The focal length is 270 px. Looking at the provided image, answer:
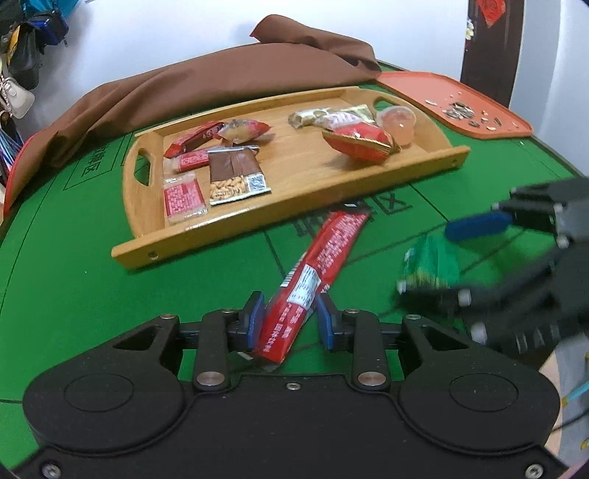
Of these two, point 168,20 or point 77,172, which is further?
point 168,20

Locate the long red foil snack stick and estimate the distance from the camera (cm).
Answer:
(318, 273), 17.5 cm

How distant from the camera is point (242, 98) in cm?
45.5

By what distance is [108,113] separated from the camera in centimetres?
36.6

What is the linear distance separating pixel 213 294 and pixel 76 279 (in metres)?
0.143

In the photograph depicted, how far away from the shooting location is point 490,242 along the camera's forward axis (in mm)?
199

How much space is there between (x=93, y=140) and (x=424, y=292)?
1.837 ft

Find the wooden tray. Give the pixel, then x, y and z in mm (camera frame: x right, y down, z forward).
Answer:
[306, 206], at (10, -20, 222)

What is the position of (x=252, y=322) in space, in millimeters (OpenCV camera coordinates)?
(-17, 36, 106)

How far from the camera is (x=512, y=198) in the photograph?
0.164 m

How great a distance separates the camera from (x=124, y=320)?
16.5cm

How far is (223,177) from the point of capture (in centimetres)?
24.2

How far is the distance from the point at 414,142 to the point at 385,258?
186mm

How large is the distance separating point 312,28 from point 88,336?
0.791 m

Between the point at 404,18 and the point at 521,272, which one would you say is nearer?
the point at 521,272

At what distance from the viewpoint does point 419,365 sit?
6.6 cm

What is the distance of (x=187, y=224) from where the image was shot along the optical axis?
19.0 centimetres

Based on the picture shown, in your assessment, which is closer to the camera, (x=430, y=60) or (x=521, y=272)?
(x=521, y=272)

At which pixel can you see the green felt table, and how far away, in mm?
(74, 280), 190 mm

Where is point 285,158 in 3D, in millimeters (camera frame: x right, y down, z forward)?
(-8, -77, 282)
